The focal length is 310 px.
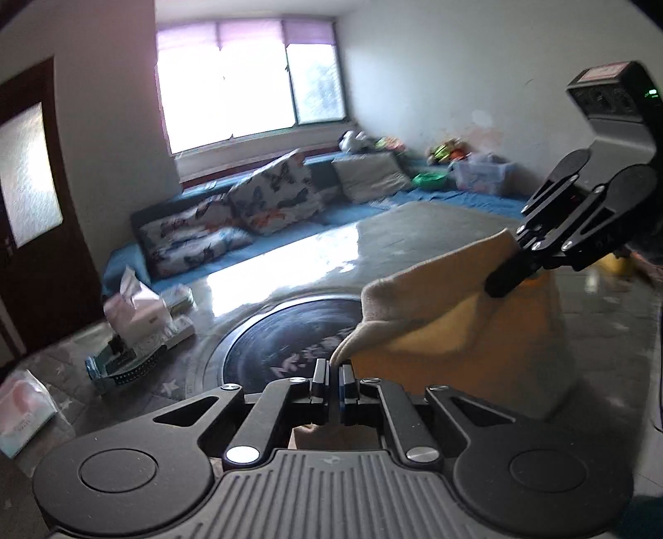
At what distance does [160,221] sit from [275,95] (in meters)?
1.96

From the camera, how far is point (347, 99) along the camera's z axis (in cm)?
312.2

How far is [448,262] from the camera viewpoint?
185mm

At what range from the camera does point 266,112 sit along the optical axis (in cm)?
272.6

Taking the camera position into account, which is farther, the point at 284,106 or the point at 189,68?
the point at 284,106

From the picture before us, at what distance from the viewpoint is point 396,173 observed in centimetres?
251.0

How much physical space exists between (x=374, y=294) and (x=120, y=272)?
1.38m

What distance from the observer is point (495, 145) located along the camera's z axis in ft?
6.61

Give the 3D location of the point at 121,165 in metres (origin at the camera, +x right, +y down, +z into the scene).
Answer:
(-1.425, -0.841, 1.580)

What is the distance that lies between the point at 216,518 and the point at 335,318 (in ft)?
1.23

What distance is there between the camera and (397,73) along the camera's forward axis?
242.3 cm

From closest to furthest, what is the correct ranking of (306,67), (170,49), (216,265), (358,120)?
1. (216,265)
2. (170,49)
3. (306,67)
4. (358,120)

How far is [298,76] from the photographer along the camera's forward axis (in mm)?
2750

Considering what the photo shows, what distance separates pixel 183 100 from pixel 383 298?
3.04 m

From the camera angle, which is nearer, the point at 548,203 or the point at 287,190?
the point at 548,203

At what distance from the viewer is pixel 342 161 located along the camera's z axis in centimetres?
234.1

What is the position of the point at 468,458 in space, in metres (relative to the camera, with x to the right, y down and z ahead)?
(0.029, 0.037, 0.056)

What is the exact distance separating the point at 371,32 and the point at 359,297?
131.74 inches

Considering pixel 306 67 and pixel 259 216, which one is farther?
pixel 306 67

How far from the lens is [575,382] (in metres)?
0.23

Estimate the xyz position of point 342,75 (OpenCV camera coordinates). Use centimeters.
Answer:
(9.8, -254.9, 300.3)

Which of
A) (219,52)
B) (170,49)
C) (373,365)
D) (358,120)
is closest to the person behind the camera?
(373,365)

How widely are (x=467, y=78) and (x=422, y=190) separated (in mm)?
1094
